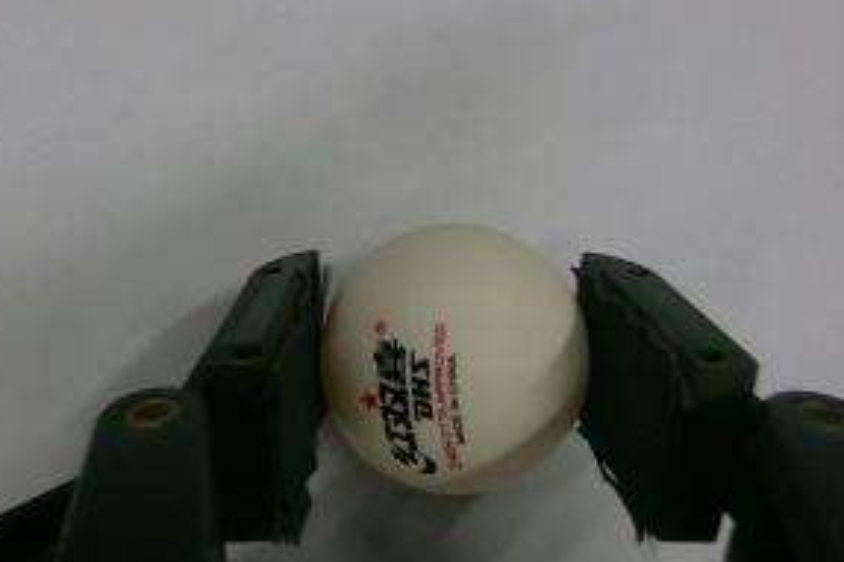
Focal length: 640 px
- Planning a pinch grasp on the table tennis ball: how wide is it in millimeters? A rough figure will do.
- I'd say 34 mm.
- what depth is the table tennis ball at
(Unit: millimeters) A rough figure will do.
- The depth is 73 mm.
